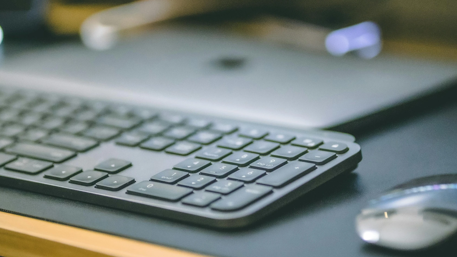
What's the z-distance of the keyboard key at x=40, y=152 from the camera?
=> 55.6 centimeters
